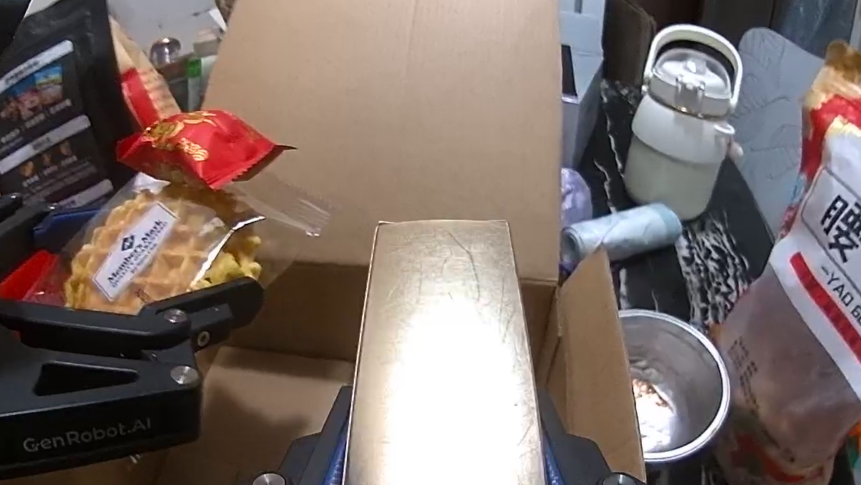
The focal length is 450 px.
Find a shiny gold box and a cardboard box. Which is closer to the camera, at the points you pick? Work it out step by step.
Shiny gold box: at (443, 455), depth ≈ 8.8 cm
Cardboard box: at (403, 53), depth ≈ 23.4 cm
Depths: 8.8 < 23.4
Answer: shiny gold box
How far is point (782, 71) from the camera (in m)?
0.452
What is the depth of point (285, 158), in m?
0.238
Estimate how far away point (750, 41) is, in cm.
48.7
